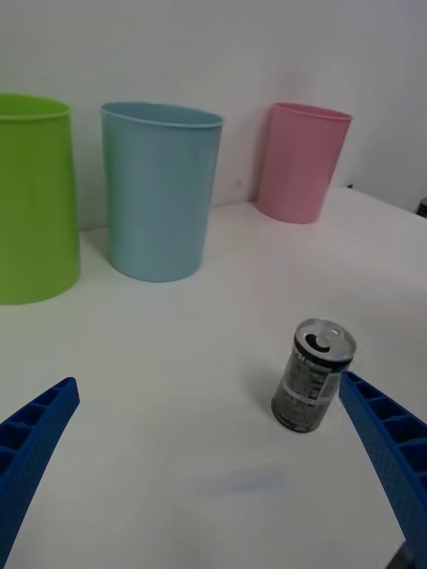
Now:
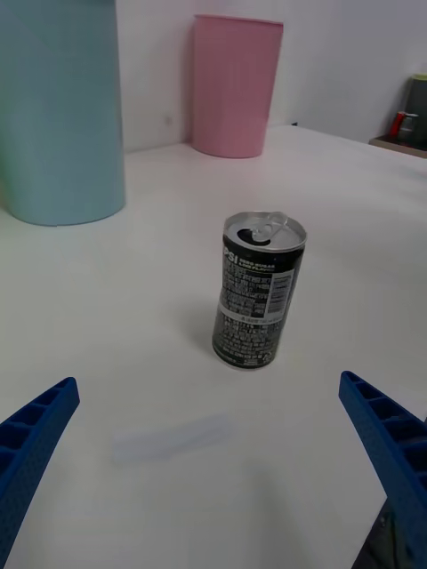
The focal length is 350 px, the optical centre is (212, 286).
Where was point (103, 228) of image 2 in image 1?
[185, 287]
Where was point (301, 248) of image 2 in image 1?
[350, 358]
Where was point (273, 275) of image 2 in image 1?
[329, 374]
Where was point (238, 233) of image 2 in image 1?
[306, 337]
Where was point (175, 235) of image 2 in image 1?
[243, 301]
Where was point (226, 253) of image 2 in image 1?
[296, 352]
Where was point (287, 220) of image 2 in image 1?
[344, 332]
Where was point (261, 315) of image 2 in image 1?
[315, 398]
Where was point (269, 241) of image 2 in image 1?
[328, 348]
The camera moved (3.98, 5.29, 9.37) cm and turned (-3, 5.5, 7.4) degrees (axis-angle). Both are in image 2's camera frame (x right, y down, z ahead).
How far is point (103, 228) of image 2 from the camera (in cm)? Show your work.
In image 1: (185, 287)
Lens distortion: small
Corrected for the turn = (185, 287) rotated by (3, -5.5, -7.4) degrees = (150, 274)
Parallax in x = 150 - 103 = 47 px
Pixels from centre = 150 - 212 = -62 px
Depth = (focal length * move right - pixels from centre * move ahead) / parallax = (350 * 3.98 - (-62) * 9.37) / 47 = (1393 - (-580.94)) / 47 = 1973.94 / 47 = 42.0 cm
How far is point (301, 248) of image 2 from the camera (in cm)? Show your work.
In image 1: (350, 358)
Lens distortion: small
Corrected for the turn = (350, 358) rotated by (3, -5.5, -7.4) degrees = (318, 322)
Parallax in y = 322 - 248 = 74 px
Pixels from centre = 322 - 286 = 36 px
Depth = (focal length * move down - pixels from centre * move ahead) / parallax = (350 * 5.29 - 36 * 9.37) / 74 = (1851.5 - 337.32) / 74 = 1514.18 / 74 = 20.5 cm
